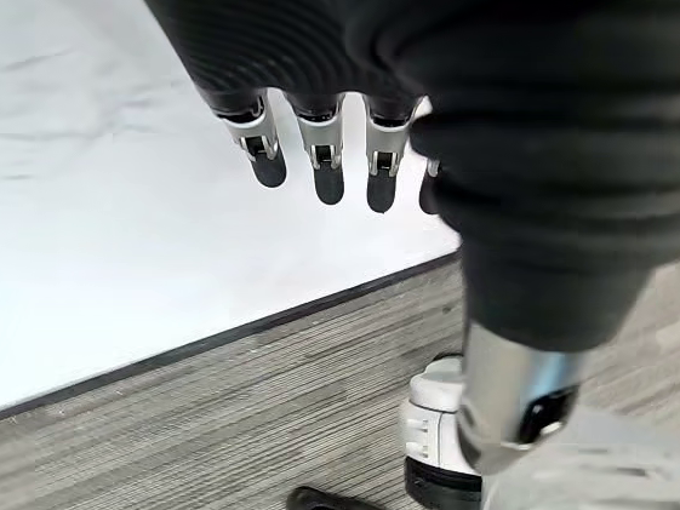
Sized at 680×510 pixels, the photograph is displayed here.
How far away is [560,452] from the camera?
0.204m

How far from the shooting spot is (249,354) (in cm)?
59.2

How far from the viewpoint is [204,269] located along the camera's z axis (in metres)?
0.431

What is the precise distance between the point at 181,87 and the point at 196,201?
0.099 metres

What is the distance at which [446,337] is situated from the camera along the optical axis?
592 millimetres

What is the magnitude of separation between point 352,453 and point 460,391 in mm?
369

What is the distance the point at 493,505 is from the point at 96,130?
1.199ft

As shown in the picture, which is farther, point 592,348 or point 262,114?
point 262,114

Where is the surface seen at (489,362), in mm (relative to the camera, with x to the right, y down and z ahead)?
(29, 21, 71)

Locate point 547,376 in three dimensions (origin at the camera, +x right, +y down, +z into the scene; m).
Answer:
(0.039, 0.023, 0.069)

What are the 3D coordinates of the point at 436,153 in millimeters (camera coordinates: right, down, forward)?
(15, -16, 62)

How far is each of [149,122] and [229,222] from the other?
0.371 ft

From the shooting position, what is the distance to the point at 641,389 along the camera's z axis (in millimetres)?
564

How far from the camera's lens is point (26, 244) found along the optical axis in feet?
1.106

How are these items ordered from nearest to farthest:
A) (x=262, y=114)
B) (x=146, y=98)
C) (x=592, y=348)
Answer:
(x=592, y=348) → (x=262, y=114) → (x=146, y=98)

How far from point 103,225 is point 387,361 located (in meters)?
0.416

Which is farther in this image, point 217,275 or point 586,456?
point 217,275

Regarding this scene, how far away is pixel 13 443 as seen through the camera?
0.558 metres

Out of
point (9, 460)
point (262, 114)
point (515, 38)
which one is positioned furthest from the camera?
point (9, 460)

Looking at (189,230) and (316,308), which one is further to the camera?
(316,308)

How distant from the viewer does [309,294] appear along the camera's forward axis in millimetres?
545

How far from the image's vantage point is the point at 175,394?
1.891 ft

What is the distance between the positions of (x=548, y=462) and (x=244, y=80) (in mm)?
233
